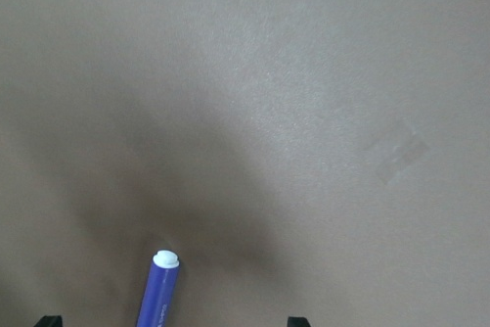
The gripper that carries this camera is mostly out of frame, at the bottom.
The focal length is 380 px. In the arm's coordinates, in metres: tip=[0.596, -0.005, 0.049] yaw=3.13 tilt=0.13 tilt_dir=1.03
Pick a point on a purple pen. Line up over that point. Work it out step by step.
Purple pen: at (164, 266)
Spot straight below the gripper: (188, 270)
Gap right in the picture: about -0.012 m
Gap up in the picture: about 0.007 m
Picture right, in the arm's axes = (cos(yaw), sin(yaw)) = (cos(3.13), sin(3.13)) = (-1.000, 0.012)
Picture up, in the arm's axes = (-sin(yaw), cos(yaw)) = (-0.012, -1.000)
Move = gap right * picture right + gap up * picture up = -0.012 * (-1.000, 0.012) + 0.007 * (-0.012, -1.000) = (0.012, -0.007) m
Target = tip + move = (0.596, -0.005) + (0.012, -0.007) = (0.608, -0.012) m
Distance to move = sqrt(0.012^2 + (-0.007)^2) = 0.014 m
Lined up already (within 0.02 m)? 0.014 < 0.02, so yes
